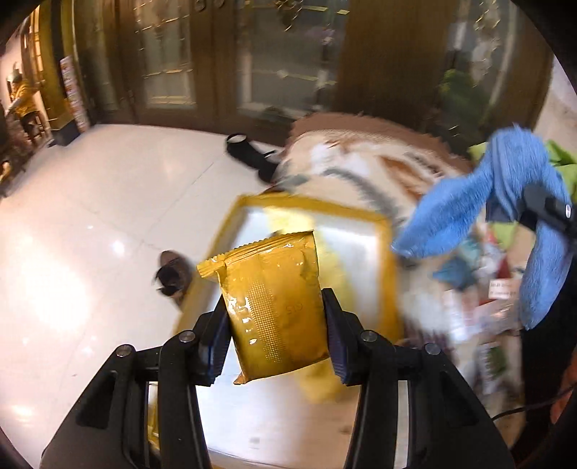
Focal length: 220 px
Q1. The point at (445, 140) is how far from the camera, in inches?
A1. about 29.5 inches

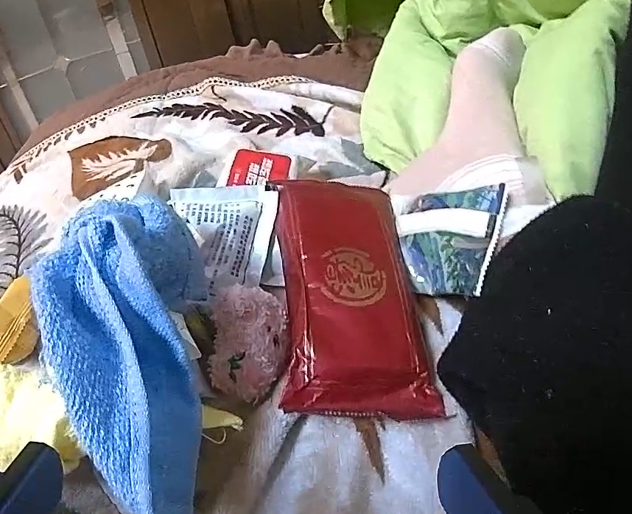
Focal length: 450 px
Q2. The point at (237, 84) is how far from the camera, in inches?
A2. about 19.6 inches

